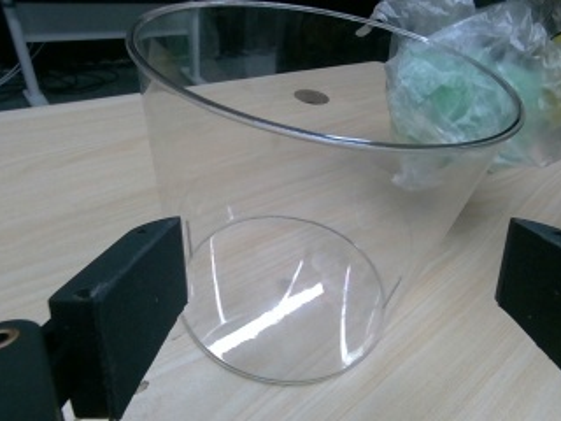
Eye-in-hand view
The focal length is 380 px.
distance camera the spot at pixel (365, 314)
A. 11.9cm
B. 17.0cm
B.
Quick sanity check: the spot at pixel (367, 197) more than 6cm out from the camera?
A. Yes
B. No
A.
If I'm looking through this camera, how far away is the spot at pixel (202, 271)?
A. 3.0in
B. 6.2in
B.
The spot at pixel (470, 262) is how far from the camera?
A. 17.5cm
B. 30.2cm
B.
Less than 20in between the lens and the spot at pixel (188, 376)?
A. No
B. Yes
B.
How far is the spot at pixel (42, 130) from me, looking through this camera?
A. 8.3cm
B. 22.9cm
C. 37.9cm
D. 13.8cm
C.
